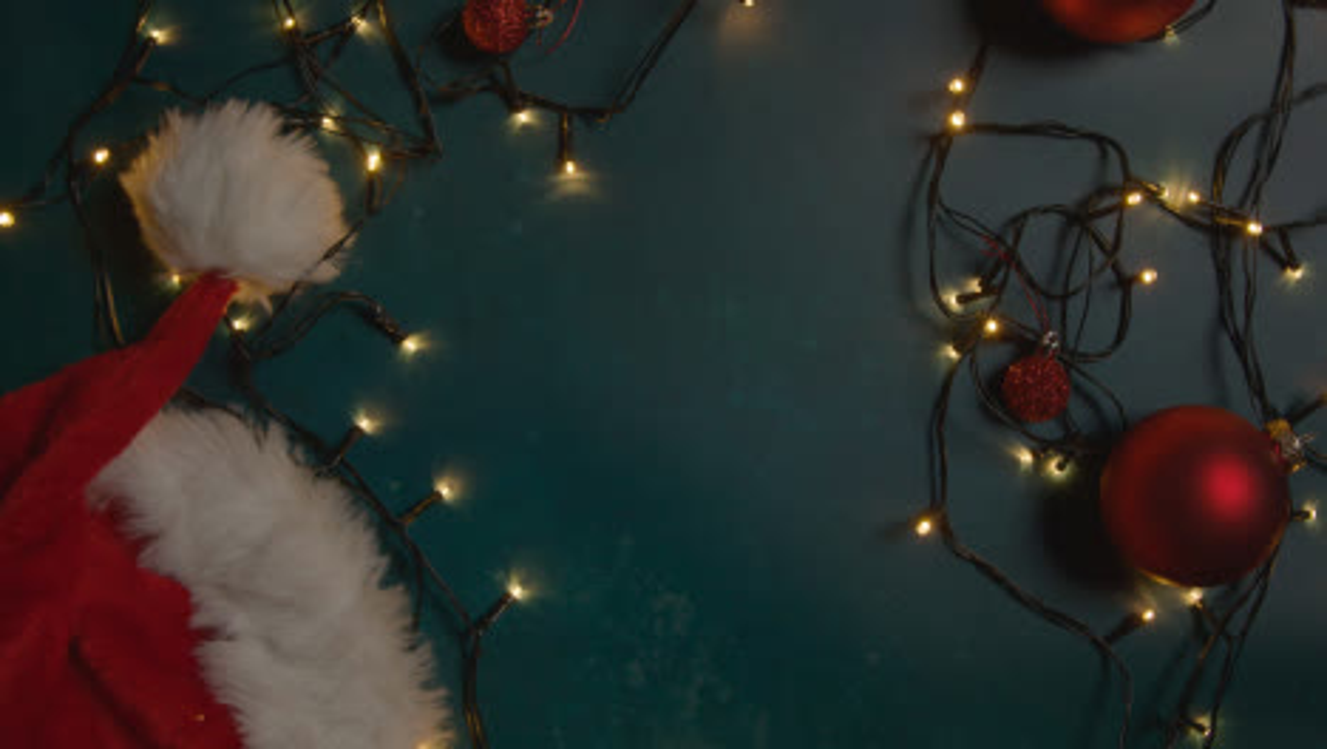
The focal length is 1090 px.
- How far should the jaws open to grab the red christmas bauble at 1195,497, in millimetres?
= 68
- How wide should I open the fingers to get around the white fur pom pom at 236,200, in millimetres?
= 75
